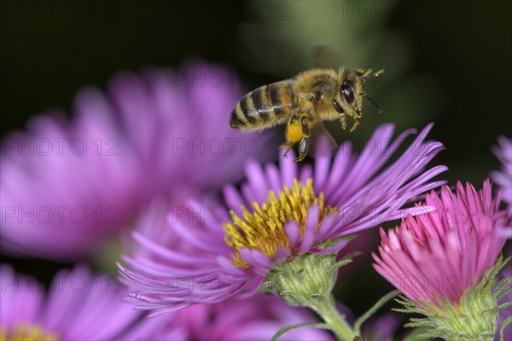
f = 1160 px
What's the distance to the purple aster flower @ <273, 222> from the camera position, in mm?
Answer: 103 mm.
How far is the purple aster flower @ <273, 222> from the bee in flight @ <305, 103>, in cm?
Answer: 1.5 cm.
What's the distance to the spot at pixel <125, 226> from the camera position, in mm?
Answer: 133 mm.
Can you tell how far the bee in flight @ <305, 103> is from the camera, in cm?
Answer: 11.3 cm.
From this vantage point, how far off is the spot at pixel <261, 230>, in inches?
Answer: 4.0 in.
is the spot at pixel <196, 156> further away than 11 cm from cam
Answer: Yes.
